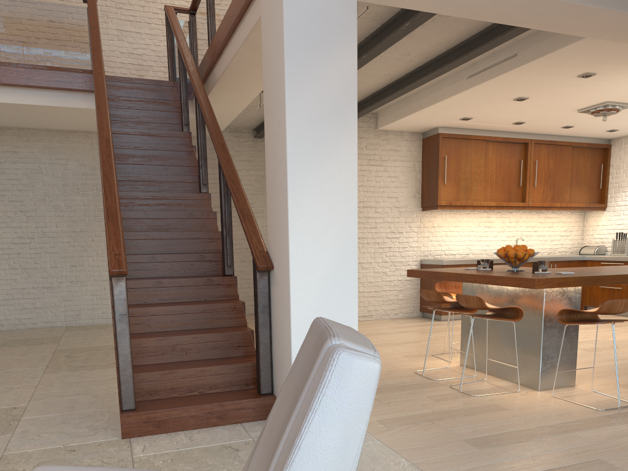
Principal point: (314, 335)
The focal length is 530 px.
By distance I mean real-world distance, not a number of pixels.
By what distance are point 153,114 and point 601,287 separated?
23.3ft

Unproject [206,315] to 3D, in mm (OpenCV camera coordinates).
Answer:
(-826, -152, 4126)

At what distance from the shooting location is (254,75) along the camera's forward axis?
17.7ft

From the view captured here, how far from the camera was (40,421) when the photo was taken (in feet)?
12.0

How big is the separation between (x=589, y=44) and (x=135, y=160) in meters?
4.29

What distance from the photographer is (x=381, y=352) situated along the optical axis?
582cm

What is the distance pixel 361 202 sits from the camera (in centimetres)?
790

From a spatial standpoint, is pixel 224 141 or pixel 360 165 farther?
pixel 360 165

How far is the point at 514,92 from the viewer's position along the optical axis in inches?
236

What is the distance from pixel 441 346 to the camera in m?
6.11

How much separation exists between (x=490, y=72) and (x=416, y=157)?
2626 millimetres

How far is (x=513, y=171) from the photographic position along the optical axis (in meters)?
8.31

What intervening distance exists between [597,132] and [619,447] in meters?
6.95

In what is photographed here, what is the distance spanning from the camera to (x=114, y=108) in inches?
242

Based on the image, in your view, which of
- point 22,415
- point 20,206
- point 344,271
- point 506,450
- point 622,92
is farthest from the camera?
point 20,206

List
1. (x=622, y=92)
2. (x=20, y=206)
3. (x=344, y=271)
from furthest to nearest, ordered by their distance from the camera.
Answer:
1. (x=20, y=206)
2. (x=622, y=92)
3. (x=344, y=271)

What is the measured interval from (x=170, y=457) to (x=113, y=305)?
0.97 m

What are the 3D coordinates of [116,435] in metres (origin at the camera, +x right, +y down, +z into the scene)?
(-1.24, 0.63, 3.37)

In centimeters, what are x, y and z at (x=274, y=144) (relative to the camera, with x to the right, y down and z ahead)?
(-24, -116, 325)

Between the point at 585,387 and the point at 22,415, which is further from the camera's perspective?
the point at 585,387

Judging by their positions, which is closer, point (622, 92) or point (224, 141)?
point (224, 141)

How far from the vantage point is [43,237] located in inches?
309

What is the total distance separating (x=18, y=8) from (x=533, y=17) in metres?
5.68
